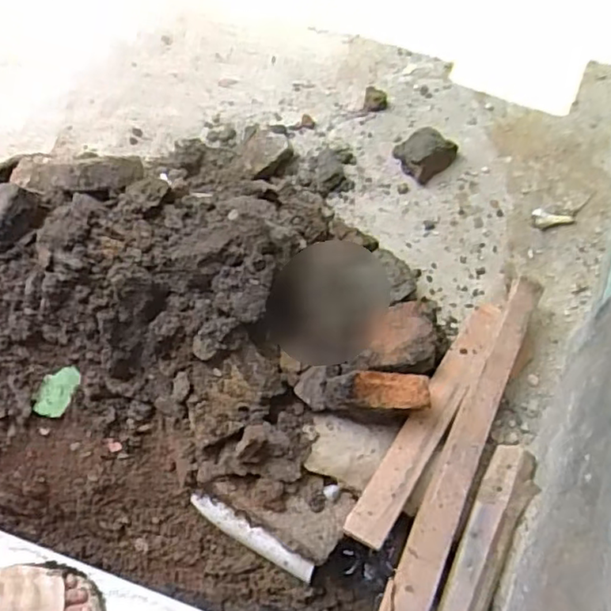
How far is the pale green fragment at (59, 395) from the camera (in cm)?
96.8
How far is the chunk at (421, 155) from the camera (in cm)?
115.4
